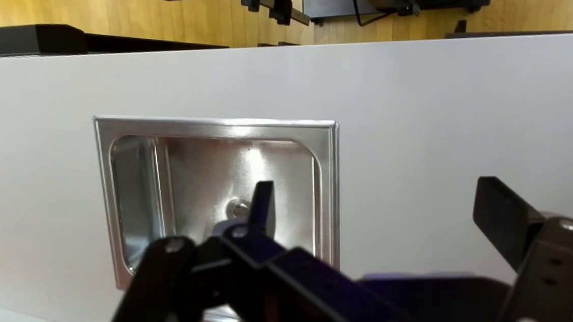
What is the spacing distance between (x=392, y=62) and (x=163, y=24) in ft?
4.840

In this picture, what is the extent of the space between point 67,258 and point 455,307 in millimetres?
946

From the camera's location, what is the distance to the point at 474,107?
1.572 feet

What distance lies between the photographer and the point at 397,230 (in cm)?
55.9

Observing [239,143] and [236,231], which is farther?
[239,143]

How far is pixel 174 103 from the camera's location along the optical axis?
0.656 m

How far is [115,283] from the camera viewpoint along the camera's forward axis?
0.818 metres

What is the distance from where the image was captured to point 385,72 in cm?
51.2

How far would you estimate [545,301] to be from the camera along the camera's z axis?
74 millimetres

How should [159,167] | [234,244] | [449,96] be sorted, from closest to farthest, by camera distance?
[234,244] < [449,96] < [159,167]

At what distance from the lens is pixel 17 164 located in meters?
0.844

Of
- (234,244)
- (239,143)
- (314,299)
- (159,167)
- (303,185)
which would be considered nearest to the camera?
(314,299)

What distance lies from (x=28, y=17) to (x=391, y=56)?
2219 millimetres

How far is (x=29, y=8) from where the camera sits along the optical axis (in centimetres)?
199.6

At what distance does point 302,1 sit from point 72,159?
94.5 cm

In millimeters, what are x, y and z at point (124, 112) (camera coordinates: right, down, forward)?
(-299, -91, 702)

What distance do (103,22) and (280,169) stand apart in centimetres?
157.7

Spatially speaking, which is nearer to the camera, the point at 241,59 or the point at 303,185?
the point at 241,59

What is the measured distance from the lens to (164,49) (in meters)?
1.151

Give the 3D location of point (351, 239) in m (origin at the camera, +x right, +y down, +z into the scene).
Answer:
(0.104, 0.124, 0.591)

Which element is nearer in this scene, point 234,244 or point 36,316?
point 234,244

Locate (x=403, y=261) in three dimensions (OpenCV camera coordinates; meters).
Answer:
(0.179, 0.154, 0.567)

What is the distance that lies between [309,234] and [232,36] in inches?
44.96
